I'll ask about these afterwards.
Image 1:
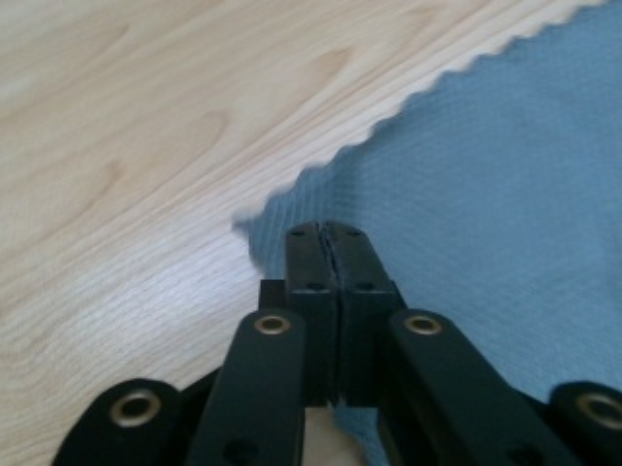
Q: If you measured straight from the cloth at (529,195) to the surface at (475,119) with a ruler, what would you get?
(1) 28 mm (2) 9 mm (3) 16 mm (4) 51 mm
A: (1)
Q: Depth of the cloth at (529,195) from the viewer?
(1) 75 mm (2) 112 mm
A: (2)
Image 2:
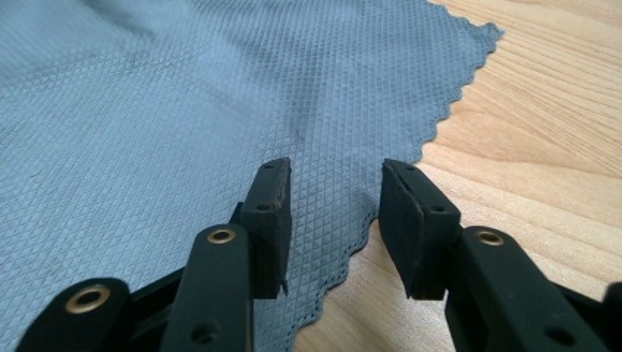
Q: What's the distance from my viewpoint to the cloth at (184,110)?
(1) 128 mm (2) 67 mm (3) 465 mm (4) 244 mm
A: (1)
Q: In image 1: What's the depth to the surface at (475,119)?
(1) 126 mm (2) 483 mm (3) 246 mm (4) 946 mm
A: (1)
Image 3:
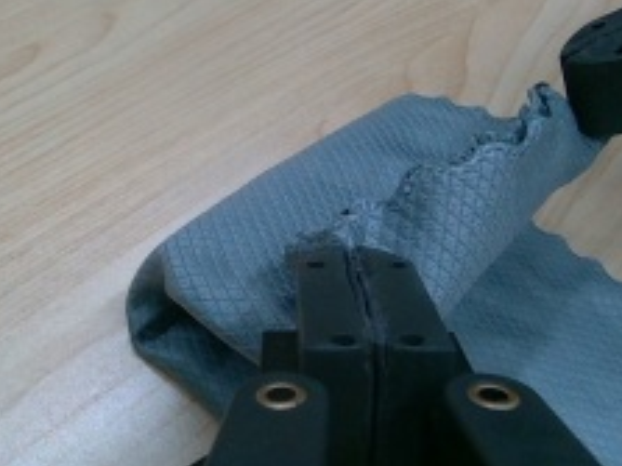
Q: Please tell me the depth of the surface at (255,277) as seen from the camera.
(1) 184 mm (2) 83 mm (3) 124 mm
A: (3)
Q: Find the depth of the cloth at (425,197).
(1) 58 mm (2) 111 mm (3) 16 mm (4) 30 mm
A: (2)
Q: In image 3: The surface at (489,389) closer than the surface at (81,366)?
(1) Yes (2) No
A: (1)
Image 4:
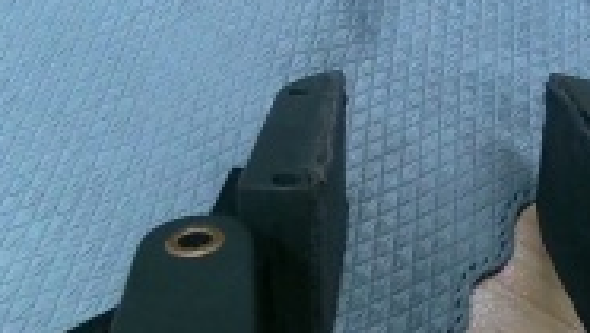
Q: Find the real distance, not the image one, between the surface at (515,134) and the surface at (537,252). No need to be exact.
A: 19 mm
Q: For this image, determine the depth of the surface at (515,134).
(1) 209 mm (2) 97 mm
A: (2)
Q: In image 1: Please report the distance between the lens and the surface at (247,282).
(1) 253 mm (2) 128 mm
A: (2)
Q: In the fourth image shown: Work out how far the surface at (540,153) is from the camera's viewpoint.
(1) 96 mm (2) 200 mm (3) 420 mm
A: (1)
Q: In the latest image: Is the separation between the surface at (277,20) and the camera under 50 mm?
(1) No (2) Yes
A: (1)
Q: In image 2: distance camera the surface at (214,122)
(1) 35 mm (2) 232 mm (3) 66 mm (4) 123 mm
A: (4)
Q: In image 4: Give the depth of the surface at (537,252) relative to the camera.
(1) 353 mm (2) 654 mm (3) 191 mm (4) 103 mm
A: (4)
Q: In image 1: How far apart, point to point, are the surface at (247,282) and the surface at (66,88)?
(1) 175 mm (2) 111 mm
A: (2)
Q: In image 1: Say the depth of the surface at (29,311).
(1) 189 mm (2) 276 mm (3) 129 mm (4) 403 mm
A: (3)
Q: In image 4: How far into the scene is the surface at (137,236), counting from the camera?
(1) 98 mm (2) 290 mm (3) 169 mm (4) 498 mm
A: (1)
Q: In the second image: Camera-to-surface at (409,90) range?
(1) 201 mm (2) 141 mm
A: (2)
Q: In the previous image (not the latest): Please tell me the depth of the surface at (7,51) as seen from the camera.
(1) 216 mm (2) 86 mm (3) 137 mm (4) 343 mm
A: (1)
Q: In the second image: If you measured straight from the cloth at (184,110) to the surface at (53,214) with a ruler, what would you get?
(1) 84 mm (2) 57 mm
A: (2)
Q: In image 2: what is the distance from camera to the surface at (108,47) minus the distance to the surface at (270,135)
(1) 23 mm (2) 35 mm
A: (2)
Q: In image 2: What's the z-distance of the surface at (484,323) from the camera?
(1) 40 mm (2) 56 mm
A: (2)
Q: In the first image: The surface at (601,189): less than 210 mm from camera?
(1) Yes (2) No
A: (1)
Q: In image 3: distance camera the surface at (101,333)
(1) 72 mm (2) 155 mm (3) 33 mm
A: (2)
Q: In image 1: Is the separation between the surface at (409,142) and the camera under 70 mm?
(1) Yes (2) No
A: (2)
